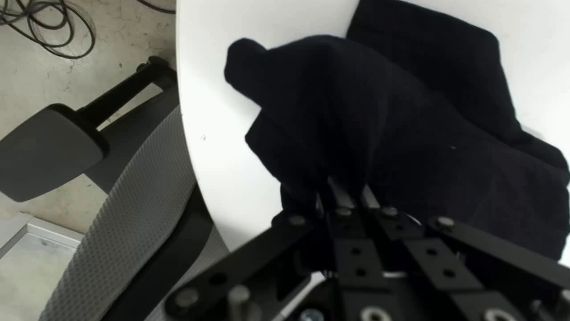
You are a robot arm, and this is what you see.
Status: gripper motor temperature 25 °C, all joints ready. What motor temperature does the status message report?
25 °C
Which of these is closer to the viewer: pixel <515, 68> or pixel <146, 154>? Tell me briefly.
Should be pixel <515, 68>.
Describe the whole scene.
A dark gripper reaches over a white table with a crumpled piece of black fabric on it. A chair with a mesh back and an armrest stands beside the table. Some cables lie on the pale floor in the upper left.
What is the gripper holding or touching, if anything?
The gripper's tips are at a piece of black cloth and seem to be touching it.
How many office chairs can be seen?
One chair
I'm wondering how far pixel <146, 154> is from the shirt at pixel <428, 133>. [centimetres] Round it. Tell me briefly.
33 centimeters
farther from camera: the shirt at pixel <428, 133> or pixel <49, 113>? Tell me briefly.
Pixel <49, 113>, it's more distant.
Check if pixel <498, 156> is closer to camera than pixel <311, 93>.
no
